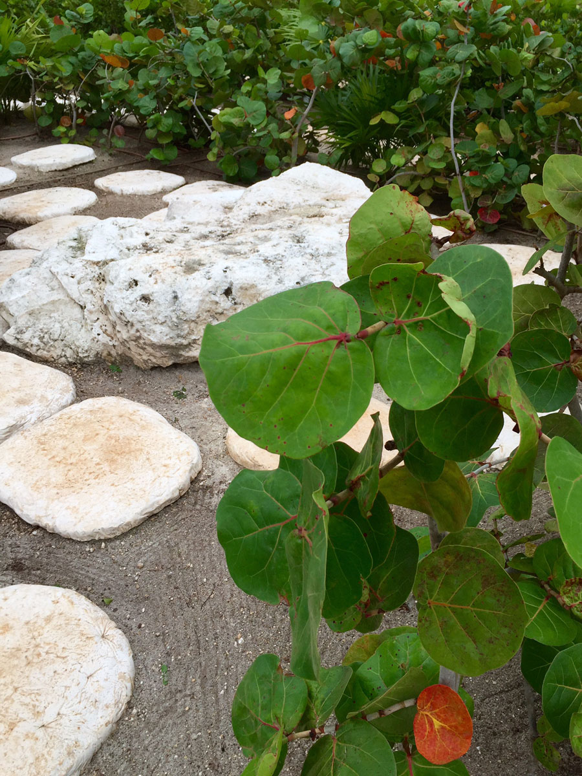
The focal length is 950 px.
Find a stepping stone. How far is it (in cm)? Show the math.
Pixel: (352, 439)
Edges: (230, 456), (387, 425)
Span in the image = √((387 − 230)² + (456 − 425)²) = 160 px
Actual span ≈ 34.7 cm
Distance = focal length × actual span ÷ span in the image = 950 × 34.7 ÷ 160 = 206.0 cm
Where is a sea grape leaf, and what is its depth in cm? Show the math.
Pixel: (308, 573)
Edges: (303, 678), (308, 458)
Span in the image = √((308 − 303)² + (678 − 458)²) = 220 px
Actual span ≈ 20.2 cm
Distance = focal length × actual span ÷ span in the image = 950 × 20.2 ÷ 220 = 87.2 cm
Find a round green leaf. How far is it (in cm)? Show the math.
Pixel: (291, 369)
Edges: (221, 414), (359, 326)
Span in the image = √((359 − 221)² + (414 − 326)²) = 164 px
Actual span ≈ 14.8 cm
Distance = focal length × actual span ÷ span in the image = 950 × 14.8 ÷ 164 = 85.7 cm
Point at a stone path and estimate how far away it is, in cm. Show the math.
Pixel: (54, 156)
Edges: (11, 162), (94, 152)
Span in the image = √((94 − 11)² + (162 − 152)²) = 84 px
Actual span ≈ 36.4 cm
Distance = focal length × actual span ÷ span in the image = 950 × 36.4 ÷ 84 = 411.7 cm
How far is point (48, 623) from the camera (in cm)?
167.4
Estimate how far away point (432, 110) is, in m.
3.41
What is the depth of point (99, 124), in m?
4.65
